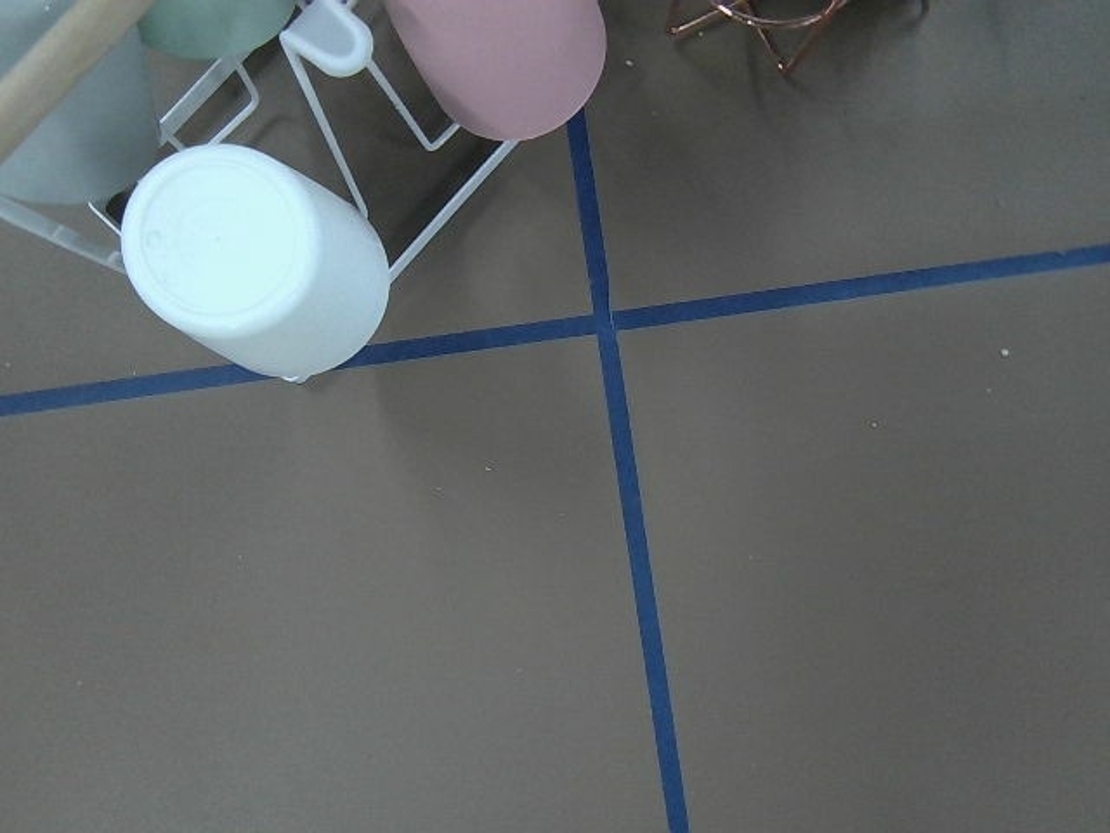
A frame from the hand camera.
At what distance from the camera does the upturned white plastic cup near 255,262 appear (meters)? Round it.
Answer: About 0.23 meters.
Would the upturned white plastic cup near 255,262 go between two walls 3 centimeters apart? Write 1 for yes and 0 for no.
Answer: 0
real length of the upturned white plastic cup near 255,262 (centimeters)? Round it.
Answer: About 9 centimeters.
